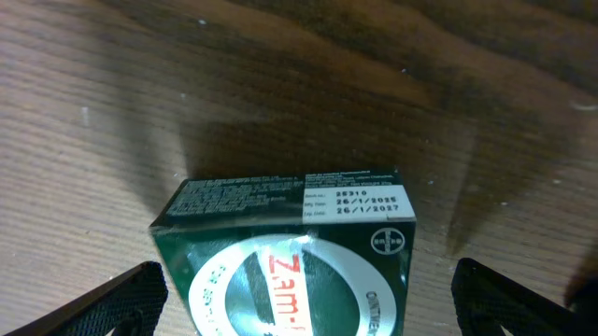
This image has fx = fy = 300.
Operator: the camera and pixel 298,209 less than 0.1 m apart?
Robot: Yes
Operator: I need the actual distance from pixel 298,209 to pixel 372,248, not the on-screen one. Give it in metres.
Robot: 0.02
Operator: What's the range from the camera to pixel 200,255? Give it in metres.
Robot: 0.07
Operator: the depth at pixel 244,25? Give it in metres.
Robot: 0.07
